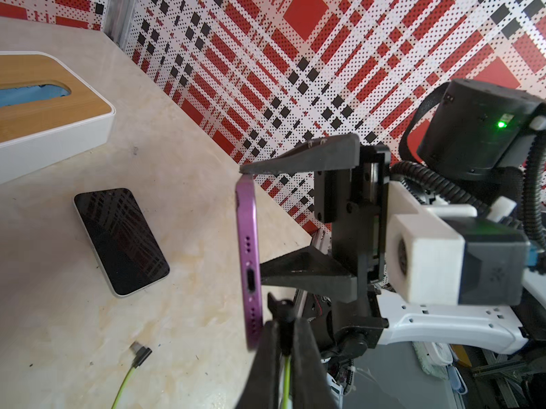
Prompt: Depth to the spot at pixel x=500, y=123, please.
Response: 15.3 cm.

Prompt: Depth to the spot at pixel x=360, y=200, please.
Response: 16.9 cm.

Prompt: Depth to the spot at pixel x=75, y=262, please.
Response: 28.7 cm.

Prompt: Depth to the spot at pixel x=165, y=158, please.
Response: 46.6 cm.

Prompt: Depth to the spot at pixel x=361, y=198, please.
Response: 17.0 cm.

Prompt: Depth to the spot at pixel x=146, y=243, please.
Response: 34.1 cm.

